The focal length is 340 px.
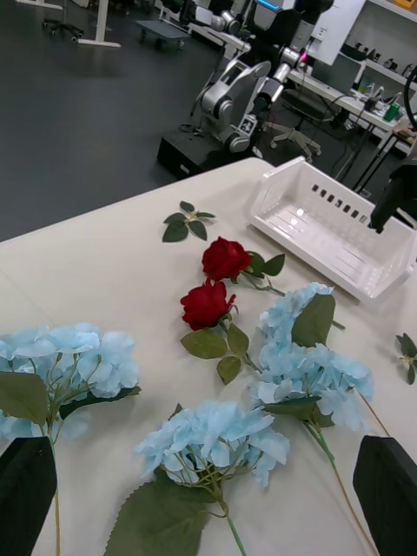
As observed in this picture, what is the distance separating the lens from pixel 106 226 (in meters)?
0.64

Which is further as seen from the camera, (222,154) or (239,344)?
(222,154)

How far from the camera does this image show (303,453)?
45.4cm

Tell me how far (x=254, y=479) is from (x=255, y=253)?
386 millimetres

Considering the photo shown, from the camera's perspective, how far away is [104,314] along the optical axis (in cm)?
50.2

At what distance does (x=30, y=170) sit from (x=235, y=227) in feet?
5.50

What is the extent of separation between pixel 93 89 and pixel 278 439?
344.2 centimetres

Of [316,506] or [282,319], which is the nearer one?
[316,506]

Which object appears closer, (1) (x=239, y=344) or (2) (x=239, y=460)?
(2) (x=239, y=460)

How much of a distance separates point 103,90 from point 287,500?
3.49 meters

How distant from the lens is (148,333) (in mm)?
506

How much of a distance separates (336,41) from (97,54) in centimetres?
258.3

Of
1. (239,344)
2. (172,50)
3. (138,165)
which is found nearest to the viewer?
(239,344)

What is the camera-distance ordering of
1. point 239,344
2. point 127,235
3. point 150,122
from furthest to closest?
1. point 150,122
2. point 127,235
3. point 239,344

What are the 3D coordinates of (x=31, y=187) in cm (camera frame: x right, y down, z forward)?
(-96.2, -50.2, 186.1)

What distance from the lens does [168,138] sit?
7.683 ft

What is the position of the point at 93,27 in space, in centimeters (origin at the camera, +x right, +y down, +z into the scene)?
(-142.9, -317.4, 425.1)

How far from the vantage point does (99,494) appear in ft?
1.14

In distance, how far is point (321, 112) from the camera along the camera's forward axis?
10.299 feet

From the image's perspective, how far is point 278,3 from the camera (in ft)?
5.96

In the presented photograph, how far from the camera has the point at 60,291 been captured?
50.5 cm

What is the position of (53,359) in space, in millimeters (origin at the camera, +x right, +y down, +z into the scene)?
(-142, 75, 313)

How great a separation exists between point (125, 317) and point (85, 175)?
1845 millimetres
